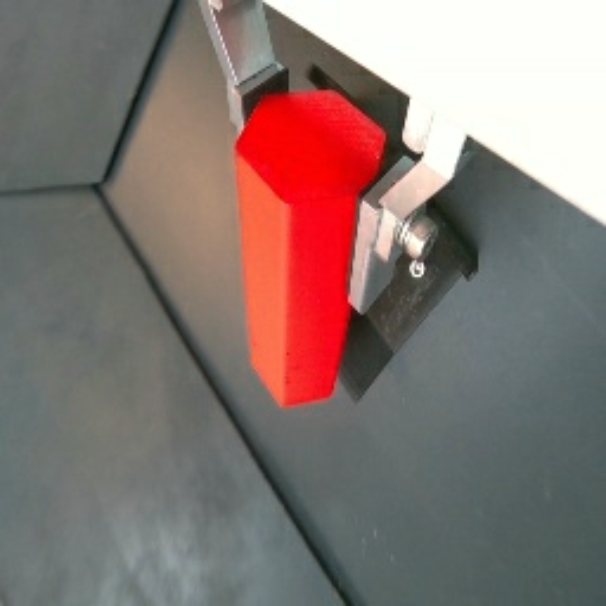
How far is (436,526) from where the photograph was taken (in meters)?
0.279

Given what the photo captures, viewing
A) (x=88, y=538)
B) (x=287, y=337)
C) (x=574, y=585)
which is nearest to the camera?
(x=287, y=337)

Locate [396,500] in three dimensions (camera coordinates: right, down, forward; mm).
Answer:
(79, 118, 291)

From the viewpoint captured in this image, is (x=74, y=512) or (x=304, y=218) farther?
(x=74, y=512)

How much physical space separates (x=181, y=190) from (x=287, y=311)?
24.5cm

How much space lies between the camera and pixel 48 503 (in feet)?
1.009

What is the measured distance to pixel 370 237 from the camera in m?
0.109

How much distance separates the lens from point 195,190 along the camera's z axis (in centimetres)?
33.8

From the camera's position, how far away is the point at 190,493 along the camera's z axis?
1.053ft

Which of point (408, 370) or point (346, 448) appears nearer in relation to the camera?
point (408, 370)

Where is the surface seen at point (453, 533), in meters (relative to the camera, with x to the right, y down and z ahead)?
(0.117, 0.130, 0.274)

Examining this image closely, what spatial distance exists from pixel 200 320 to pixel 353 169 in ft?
0.883

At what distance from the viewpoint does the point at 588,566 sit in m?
0.238

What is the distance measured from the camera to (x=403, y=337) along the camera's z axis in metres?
0.265

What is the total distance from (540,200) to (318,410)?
19.6 cm

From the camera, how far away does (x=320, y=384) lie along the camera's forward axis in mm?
177

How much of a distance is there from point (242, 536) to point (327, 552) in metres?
0.077

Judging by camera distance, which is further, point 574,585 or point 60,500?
point 60,500

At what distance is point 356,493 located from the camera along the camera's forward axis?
1.003 feet

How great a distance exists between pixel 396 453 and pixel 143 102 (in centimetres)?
32.9

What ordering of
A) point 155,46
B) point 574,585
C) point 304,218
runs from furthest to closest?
point 155,46, point 574,585, point 304,218

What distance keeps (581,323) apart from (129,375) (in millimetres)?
353

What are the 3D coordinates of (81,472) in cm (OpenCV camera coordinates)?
(-18.5, 11.0, 31.6)
